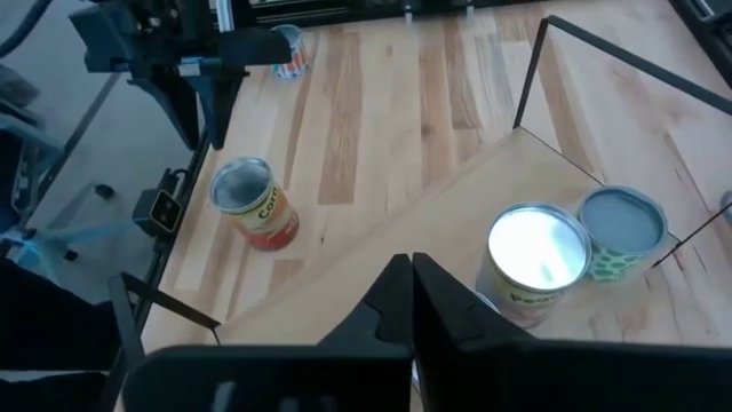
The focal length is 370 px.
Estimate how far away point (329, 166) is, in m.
0.511
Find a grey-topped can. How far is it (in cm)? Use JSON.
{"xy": [621, 216], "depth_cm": 30.7}
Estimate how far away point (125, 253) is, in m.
1.549
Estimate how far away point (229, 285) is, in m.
0.433
